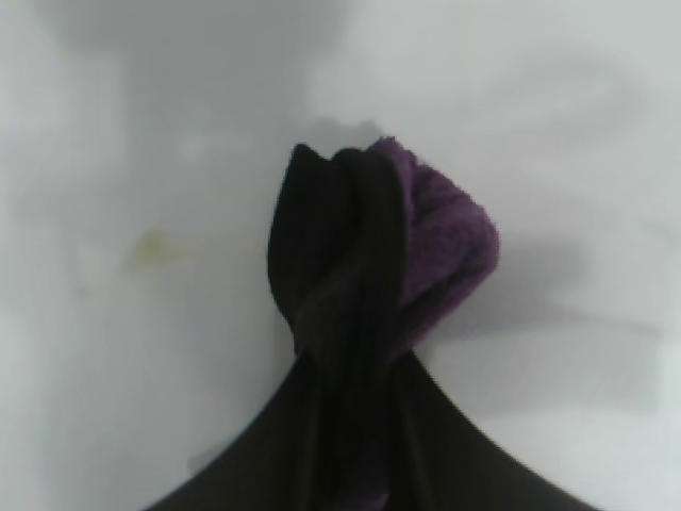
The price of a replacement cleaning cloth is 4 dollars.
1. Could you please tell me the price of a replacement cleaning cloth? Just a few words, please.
4 dollars
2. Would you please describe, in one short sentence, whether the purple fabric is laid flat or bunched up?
The purple fabric is bunched up.
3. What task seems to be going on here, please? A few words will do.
Picking up or wiping with a cloth
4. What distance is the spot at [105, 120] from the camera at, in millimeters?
160 mm
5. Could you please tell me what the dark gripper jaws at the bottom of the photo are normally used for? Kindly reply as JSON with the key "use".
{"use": "grasping and holding objects"}
